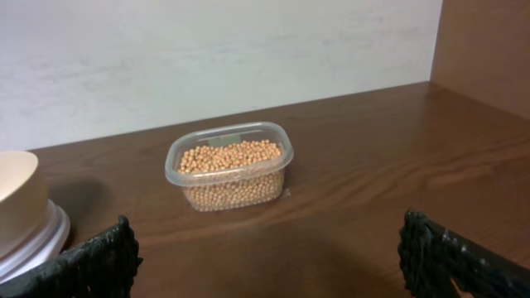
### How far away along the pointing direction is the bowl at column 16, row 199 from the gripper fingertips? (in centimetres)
14.6 centimetres.

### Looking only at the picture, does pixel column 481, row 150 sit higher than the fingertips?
Yes.

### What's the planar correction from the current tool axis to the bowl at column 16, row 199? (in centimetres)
Left 24.5 centimetres, down 8.5 centimetres.

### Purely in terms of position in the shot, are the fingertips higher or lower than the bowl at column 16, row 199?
Lower.

